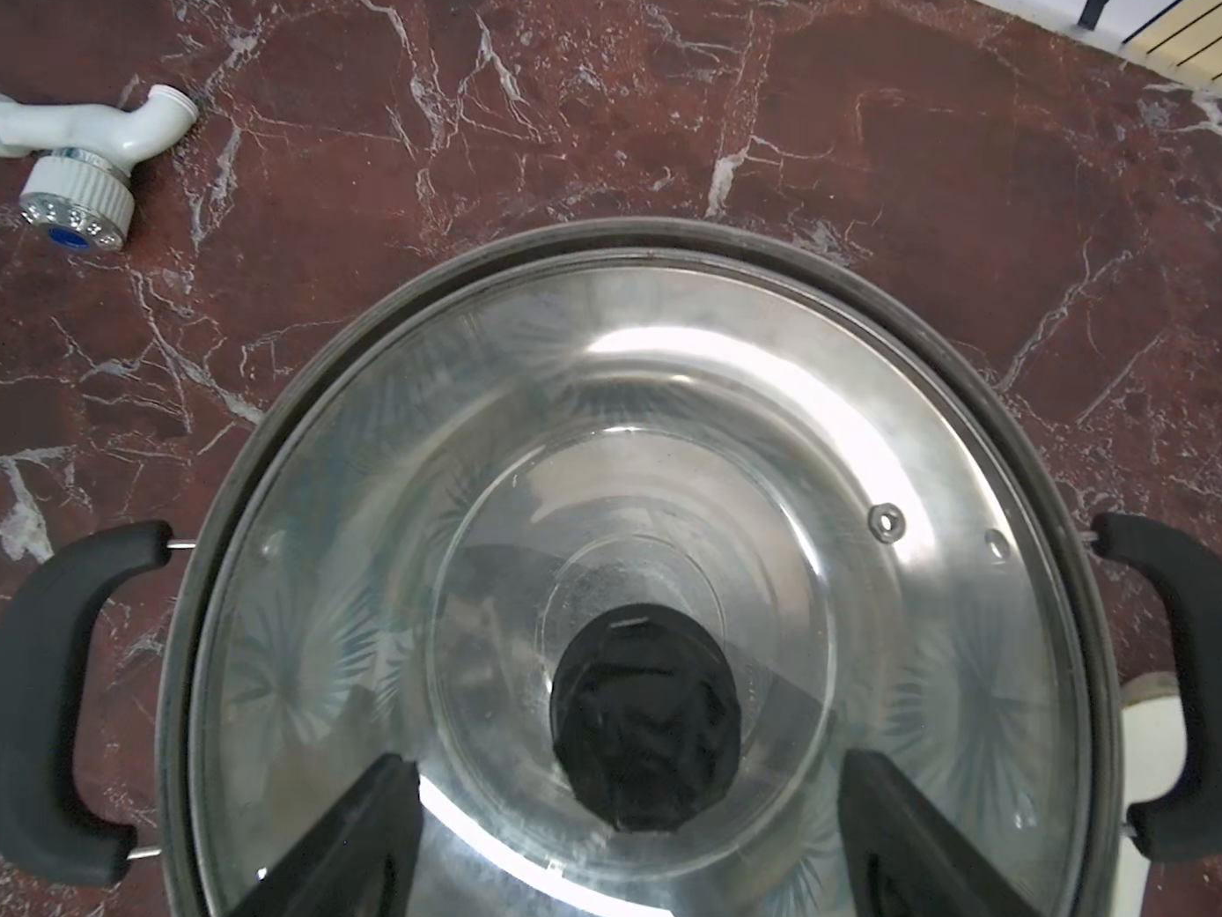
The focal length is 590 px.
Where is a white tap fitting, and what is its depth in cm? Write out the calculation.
Pixel: (78, 201)
Edges: (73, 105), (79, 249)
Size in pixels = √((79 - 73)² + (249 - 105)²) = 144 px
Physical size ≈ 7.0 cm
Distance = focal length × physical size / size in pixels = 590 × 7.0 / 144 = 28.7 cm
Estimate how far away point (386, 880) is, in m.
0.085
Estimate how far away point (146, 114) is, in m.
0.296
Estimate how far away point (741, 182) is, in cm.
31.8
